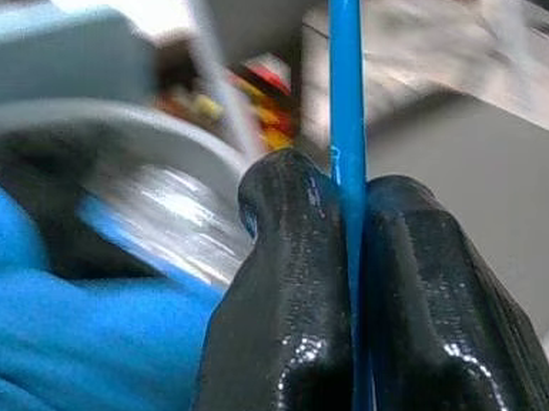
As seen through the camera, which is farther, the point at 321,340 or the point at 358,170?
the point at 358,170

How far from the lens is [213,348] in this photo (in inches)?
2.53

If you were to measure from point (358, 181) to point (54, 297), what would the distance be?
0.805ft

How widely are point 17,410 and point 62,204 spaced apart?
14.1 cm

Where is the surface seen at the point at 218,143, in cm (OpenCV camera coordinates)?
(-4.2, -5.0, 45.8)

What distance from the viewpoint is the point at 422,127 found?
2.585 feet

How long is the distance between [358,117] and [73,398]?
0.766ft

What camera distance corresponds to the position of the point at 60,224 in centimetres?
36.6

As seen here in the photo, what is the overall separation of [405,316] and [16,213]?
34.7cm

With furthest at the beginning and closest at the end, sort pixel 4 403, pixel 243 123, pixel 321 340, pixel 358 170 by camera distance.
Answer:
pixel 243 123, pixel 4 403, pixel 358 170, pixel 321 340

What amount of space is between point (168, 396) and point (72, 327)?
5.8 centimetres

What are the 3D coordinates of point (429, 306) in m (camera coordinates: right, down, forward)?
(0.017, 0.011, 0.062)

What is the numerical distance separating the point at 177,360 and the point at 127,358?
0.024 meters

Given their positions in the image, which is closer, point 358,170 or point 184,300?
point 358,170

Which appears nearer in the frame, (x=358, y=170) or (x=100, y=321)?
(x=358, y=170)

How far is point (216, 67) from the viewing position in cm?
52.1

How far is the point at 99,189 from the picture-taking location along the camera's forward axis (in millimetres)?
399

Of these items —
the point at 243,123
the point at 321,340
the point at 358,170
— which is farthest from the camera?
the point at 243,123

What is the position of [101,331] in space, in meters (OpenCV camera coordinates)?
(-0.083, 0.062, 0.287)

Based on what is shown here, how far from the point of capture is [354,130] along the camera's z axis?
9.6cm

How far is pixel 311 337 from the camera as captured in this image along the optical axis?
0.191 ft

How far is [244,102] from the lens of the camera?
1.807 ft

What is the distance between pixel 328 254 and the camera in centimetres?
6.8
